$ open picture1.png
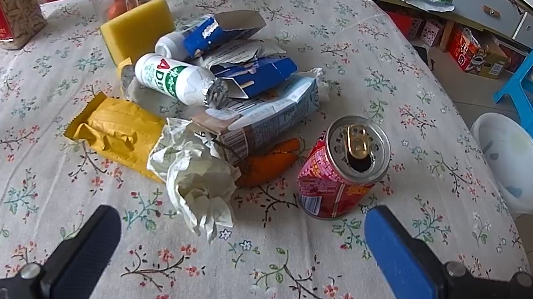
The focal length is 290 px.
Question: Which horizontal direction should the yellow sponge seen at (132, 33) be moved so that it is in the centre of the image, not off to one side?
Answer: Right

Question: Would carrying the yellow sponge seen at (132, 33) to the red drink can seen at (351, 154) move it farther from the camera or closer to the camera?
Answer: Closer

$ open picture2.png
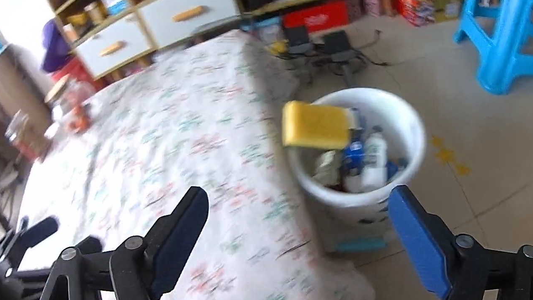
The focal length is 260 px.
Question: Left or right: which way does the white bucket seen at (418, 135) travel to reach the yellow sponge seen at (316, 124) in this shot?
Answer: Left

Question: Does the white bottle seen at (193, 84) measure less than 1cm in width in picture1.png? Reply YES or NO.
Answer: NO

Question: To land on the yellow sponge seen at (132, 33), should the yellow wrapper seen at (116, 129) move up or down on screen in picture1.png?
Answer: Up

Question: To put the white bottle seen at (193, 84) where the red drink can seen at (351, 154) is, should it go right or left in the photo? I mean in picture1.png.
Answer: Right

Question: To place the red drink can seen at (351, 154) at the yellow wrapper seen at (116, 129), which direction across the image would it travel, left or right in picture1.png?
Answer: Left

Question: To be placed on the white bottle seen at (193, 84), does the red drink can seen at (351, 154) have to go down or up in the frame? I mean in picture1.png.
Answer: Up

